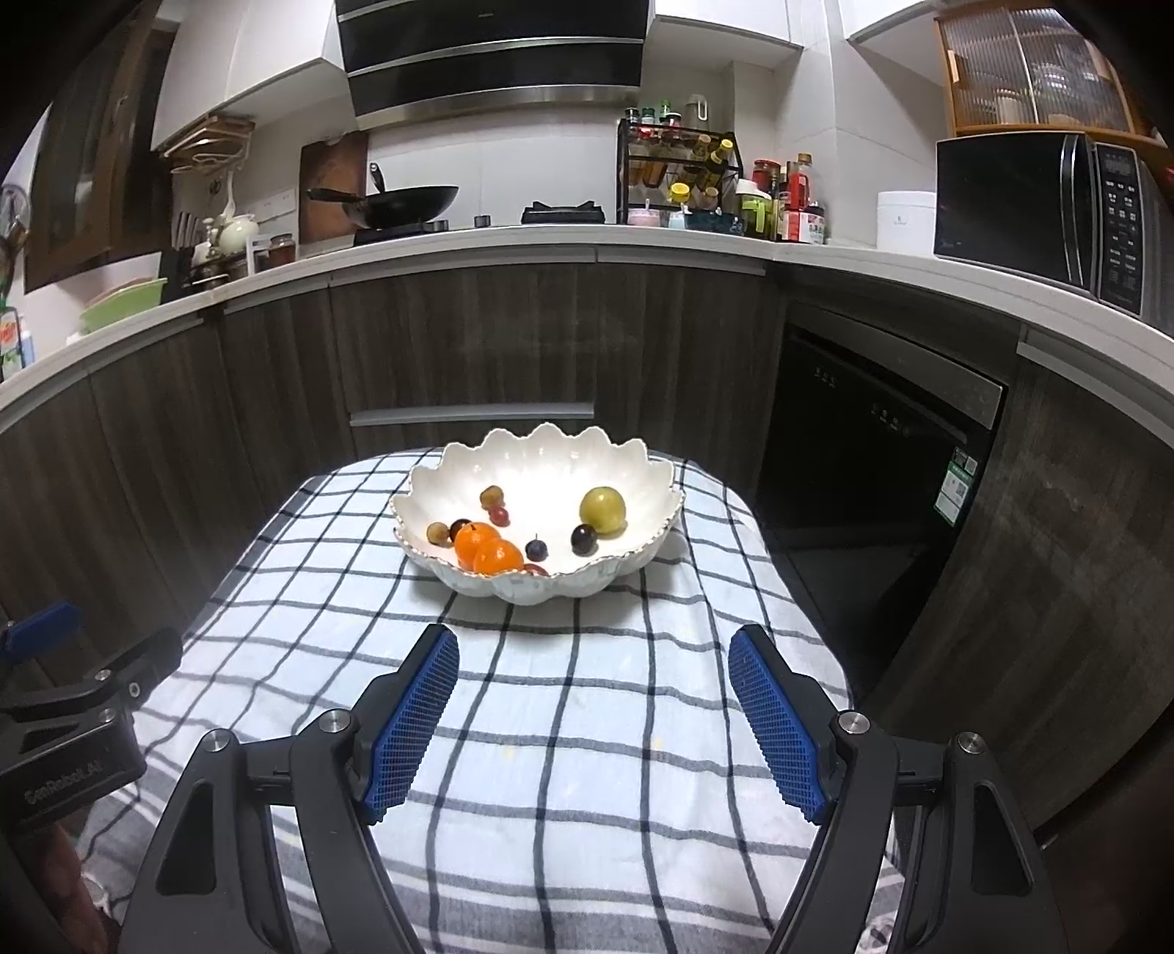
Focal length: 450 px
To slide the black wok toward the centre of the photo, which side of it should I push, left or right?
left
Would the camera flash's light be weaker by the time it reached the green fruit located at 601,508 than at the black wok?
no
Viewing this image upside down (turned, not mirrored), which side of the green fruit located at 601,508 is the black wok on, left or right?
right
